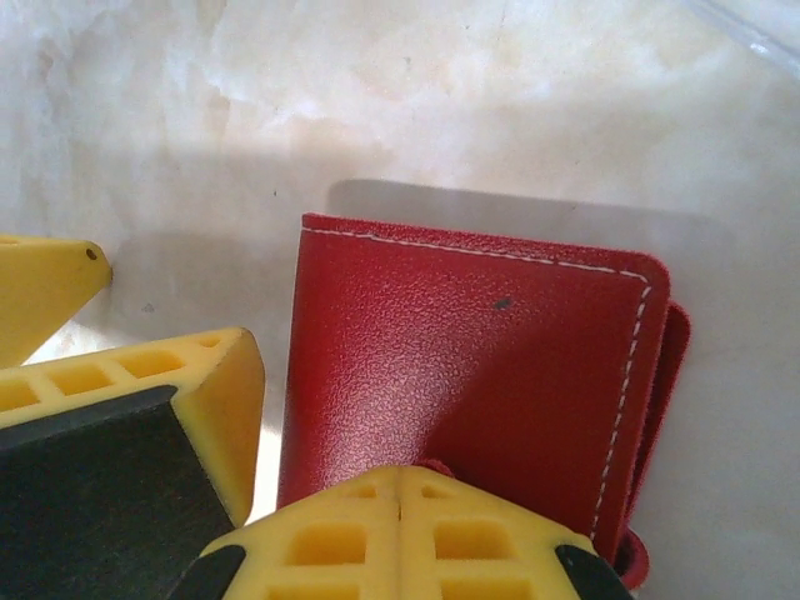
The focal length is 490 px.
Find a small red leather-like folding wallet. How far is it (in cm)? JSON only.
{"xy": [513, 361], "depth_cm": 8.0}
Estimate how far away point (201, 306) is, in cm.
15.0
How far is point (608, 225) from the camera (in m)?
0.09
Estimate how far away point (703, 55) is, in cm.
7.4
